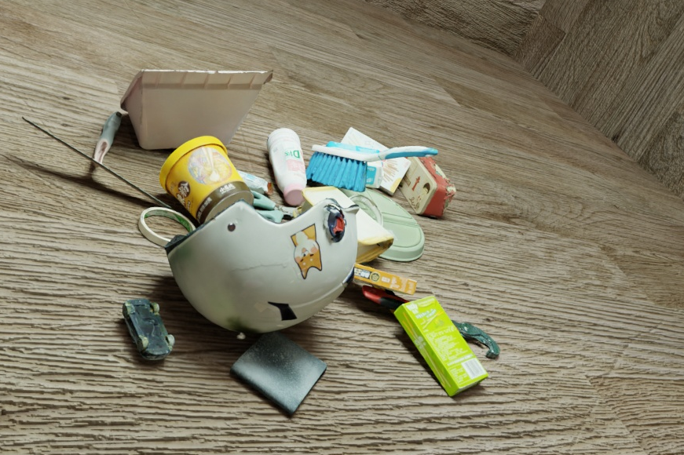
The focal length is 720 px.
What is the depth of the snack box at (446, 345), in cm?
112.0
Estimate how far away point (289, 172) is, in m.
1.35
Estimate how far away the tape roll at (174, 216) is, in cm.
108.3
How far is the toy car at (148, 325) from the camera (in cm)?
87.0
